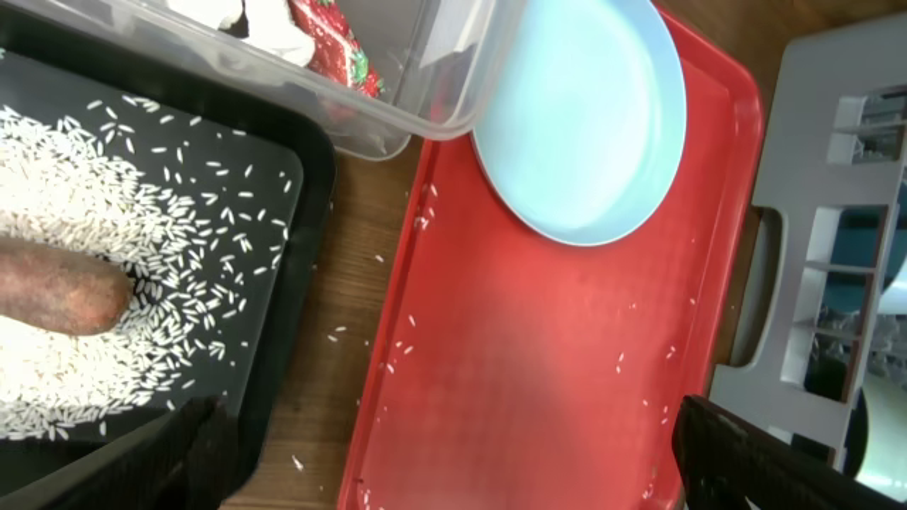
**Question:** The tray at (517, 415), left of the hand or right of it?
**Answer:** right

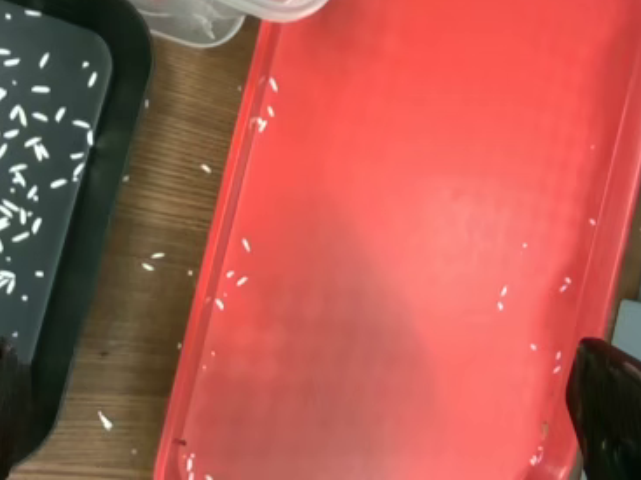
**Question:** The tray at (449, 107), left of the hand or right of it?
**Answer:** right

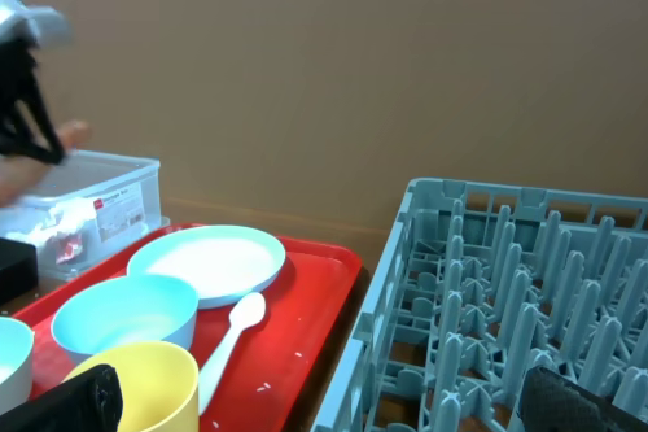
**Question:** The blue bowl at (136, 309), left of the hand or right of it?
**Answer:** left

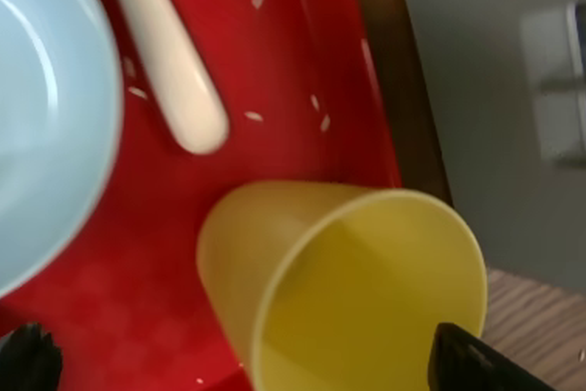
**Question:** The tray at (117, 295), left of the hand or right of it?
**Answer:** left

